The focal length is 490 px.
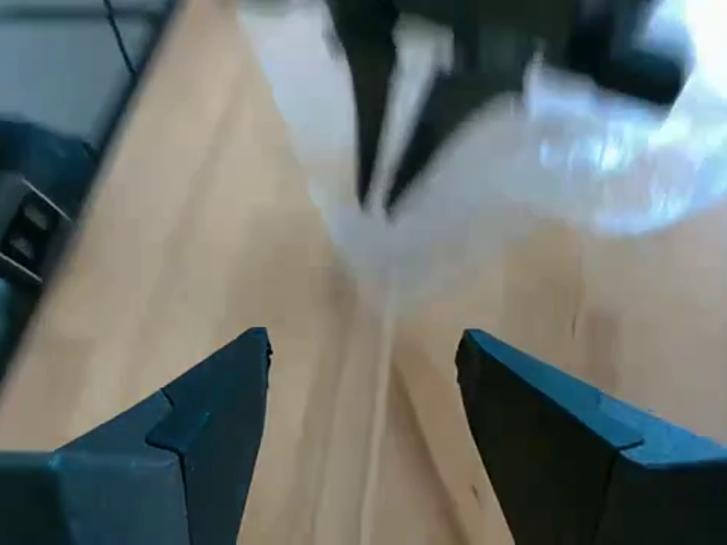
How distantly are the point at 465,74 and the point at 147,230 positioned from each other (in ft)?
0.60

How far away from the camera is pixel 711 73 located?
0.30m

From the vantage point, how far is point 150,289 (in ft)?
0.81

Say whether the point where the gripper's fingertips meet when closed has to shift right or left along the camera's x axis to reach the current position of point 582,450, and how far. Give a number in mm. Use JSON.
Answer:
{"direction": "right", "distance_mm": 26}

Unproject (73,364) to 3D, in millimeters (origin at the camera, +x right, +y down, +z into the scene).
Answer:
(-142, 45, 229)

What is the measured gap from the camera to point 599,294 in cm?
23.8

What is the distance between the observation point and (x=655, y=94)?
0.17 metres

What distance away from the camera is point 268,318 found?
23.7 centimetres

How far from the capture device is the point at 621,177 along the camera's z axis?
0.873 feet

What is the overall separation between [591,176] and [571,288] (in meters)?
0.07

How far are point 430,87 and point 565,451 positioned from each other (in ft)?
0.49

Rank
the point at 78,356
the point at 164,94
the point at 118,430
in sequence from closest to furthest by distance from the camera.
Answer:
the point at 118,430, the point at 78,356, the point at 164,94

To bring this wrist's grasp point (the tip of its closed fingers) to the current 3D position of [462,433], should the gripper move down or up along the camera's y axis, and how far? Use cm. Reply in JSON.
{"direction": "down", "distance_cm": 5.0}

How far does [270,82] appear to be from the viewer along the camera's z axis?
30.8cm

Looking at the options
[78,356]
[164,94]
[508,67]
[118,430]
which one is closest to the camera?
[118,430]

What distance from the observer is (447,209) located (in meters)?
0.26

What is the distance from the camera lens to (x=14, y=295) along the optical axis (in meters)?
0.24

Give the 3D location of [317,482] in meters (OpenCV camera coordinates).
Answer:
(-0.020, 0.088, 0.205)

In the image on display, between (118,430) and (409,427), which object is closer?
(118,430)

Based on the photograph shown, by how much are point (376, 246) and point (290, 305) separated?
0.05m

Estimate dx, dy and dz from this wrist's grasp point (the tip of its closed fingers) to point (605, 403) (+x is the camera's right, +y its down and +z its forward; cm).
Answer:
(3.2, 0.0, -3.6)

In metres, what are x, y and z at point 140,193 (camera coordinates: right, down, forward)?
(-0.128, -0.045, 0.272)

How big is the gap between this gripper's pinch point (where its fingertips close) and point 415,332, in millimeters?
125

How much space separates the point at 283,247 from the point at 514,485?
18.9 cm

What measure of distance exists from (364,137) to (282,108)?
11.9 centimetres

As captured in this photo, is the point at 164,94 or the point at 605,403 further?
the point at 164,94

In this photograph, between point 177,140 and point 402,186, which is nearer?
point 402,186
